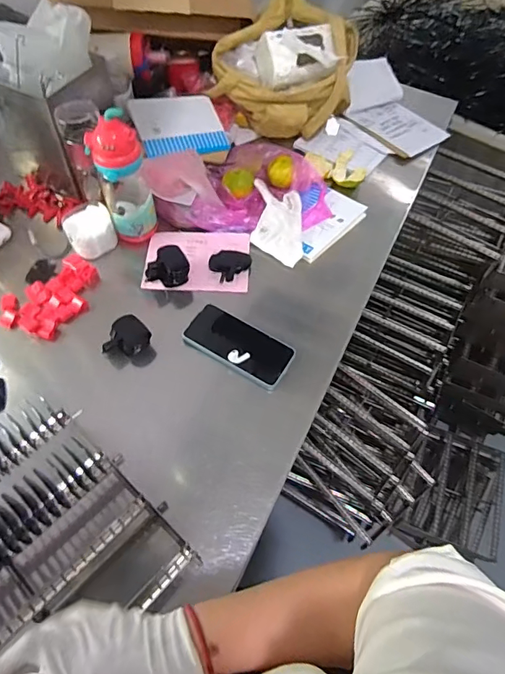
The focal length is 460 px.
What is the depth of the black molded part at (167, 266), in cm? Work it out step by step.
Edge pixels: (145, 268), (189, 268)
Real size ≈ 7.1 cm
Size in pixels = 189 - 145 = 44 px
Depth = focal length · real size / size in pixels = 460 · 7.1 / 44 = 74.2 cm
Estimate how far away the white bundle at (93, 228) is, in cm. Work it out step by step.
Edge pixels: (78, 210), (102, 257)
Real size ≈ 9.1 cm
Size in pixels = √((102 - 78)² + (257 - 210)²) = 53 px
Depth = focal length · real size / size in pixels = 460 · 9.1 / 53 = 79.0 cm
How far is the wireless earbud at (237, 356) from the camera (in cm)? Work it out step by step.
Edge pixels: (227, 357), (250, 357)
Real size ≈ 3.5 cm
Size in pixels = 250 - 227 = 23 px
Depth = focal length · real size / size in pixels = 460 · 3.5 / 23 = 70.0 cm
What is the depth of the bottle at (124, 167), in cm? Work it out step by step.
Edge pixels: (100, 115), (148, 239)
Real size ≈ 21.5 cm
Size in pixels = √((148 - 100)² + (239 - 115)²) = 133 px
Depth = focal length · real size / size in pixels = 460 · 21.5 / 133 = 74.4 cm
